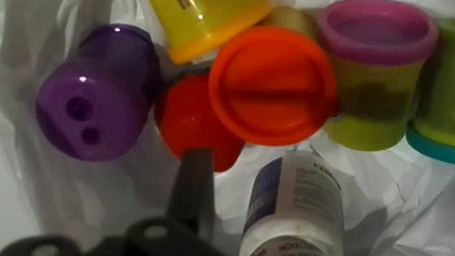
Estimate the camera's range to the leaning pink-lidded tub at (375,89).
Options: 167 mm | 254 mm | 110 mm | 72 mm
254 mm
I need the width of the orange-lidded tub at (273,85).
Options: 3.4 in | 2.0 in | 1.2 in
2.0 in
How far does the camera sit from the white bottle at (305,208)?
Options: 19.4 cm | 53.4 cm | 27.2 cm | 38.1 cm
27.2 cm
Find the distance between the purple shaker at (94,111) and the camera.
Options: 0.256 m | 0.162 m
0.256 m
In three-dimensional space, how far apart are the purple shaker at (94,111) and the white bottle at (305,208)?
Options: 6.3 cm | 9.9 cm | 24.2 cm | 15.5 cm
9.9 cm
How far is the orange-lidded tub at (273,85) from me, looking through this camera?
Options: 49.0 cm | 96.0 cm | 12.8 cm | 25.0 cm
25.0 cm
